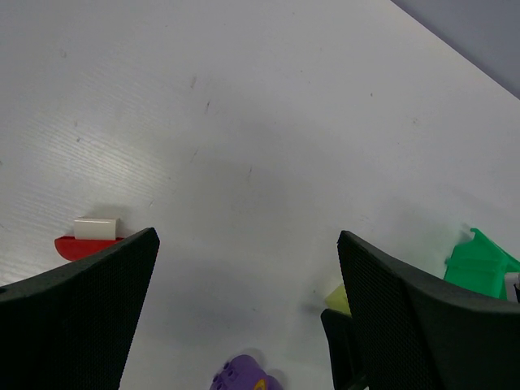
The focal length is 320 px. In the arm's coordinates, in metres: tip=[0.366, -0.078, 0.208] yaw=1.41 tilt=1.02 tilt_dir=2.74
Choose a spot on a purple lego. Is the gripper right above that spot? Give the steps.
Purple lego: pixel (240, 374)
Spot straight below the gripper: (185, 229)
Gap right in the picture ≈ 0.055 m
Gap up in the picture ≈ -0.143 m
Picture right, in the arm's axes = (cos(yaw), sin(yaw)) = (cos(1.41), sin(1.41)) = (0.160, 0.987)
Picture up, in the arm's axes = (-sin(yaw), cos(yaw)) = (-0.987, 0.160)
Move = gap right × picture right + gap up × picture up = 0.055 × (0.160, 0.987) + (-0.143) × (-0.987, 0.160) = (0.150, 0.031) m
Target = tip + move = (0.366, -0.078) + (0.150, 0.031) = (0.516, -0.047) m
Length of the move = √(0.150² + 0.031²) = 0.153 m
Lined up (within 0.02 m)? 0.153 ≥ 0.02, so no
